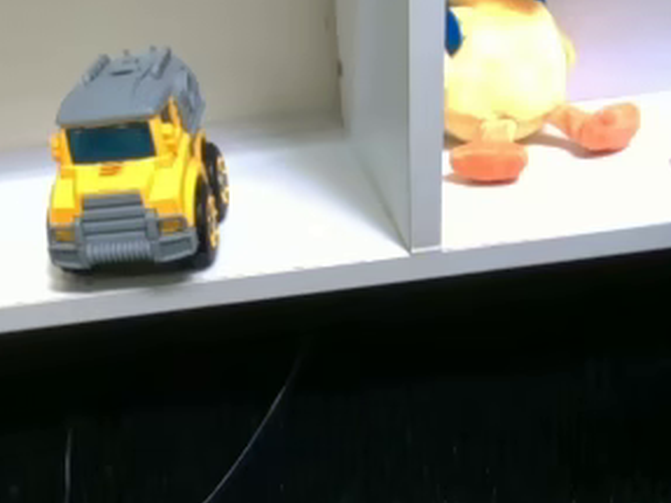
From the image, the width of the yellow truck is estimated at 2.7 inches.
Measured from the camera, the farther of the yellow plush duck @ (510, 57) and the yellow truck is the yellow plush duck.
